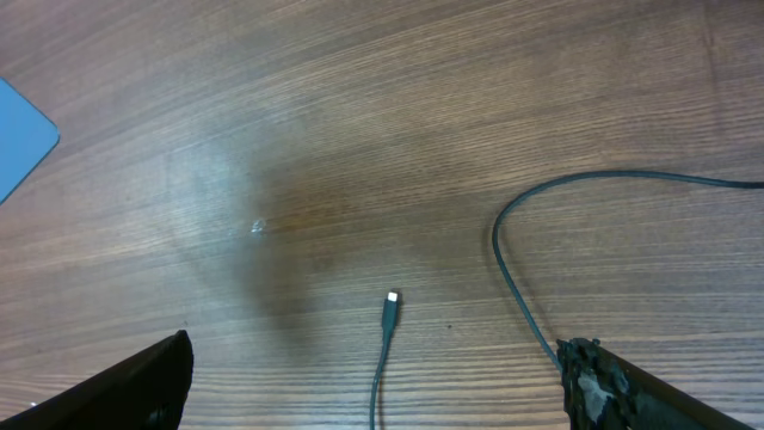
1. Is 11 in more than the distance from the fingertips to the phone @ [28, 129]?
yes
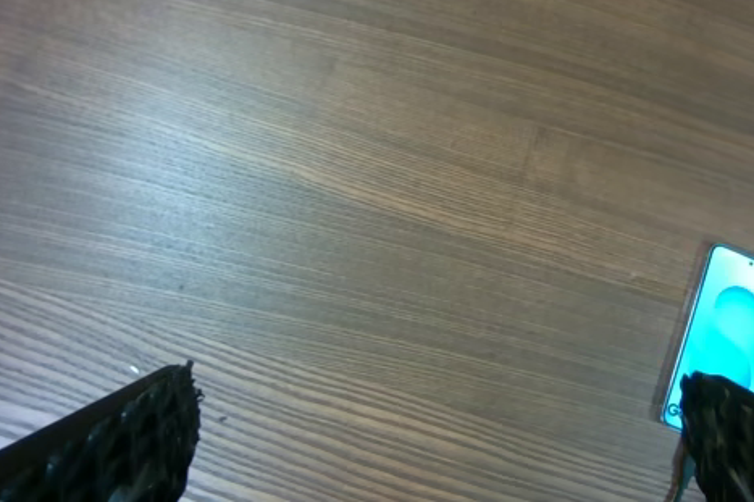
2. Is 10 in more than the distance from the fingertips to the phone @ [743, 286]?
no
